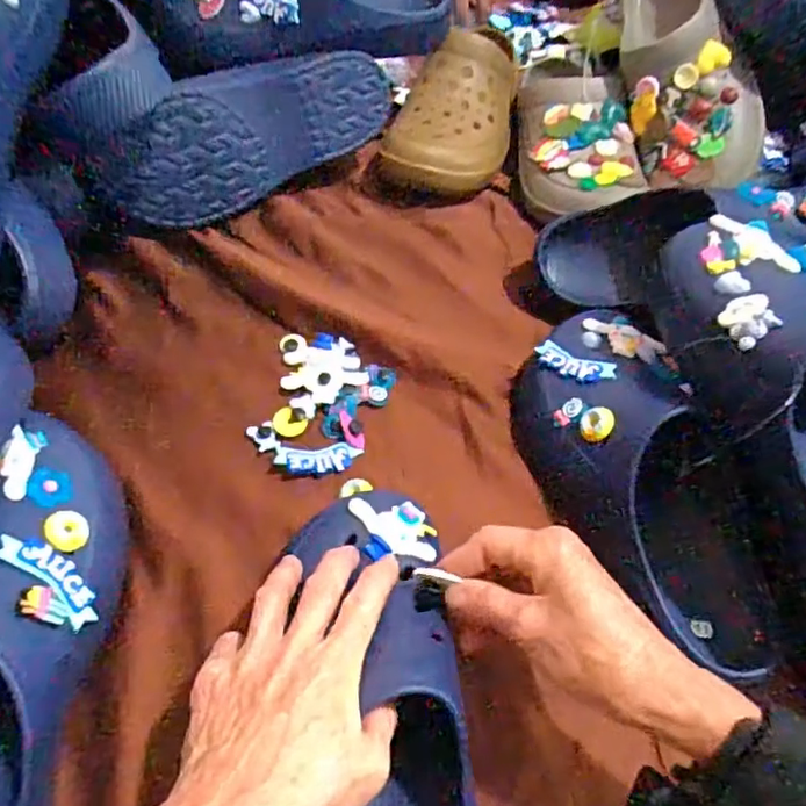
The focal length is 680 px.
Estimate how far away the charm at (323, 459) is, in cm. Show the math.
Endpoints: (272, 459), (362, 453)
Actual size ≈ 6.4 cm
Size in pixels = √((362 − 272)² + (459 − 453)²) = 90 px
Depth = focal length × actual size ÷ size in pixels = 680 × 6.4 ÷ 90 = 48.4 cm
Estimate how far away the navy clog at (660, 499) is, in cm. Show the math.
Endpoints: (553, 330), (755, 683)
Actual size ≈ 26.8 cm
Size in pixels = √((755 − 553)² + (683 − 330)²) = 407 px
Depth = focal length × actual size ÷ size in pixels = 680 × 26.8 ÷ 407 = 44.8 cm
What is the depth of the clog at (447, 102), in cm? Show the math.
Endpoints: (501, 36), (414, 191)
Actual size ≈ 17.9 cm
Size in pixels = √((501 − 414)² + (191 − 36)²) = 178 px
Depth = focal length × actual size ÷ size in pixels = 680 × 17.9 ÷ 178 = 68.4 cm
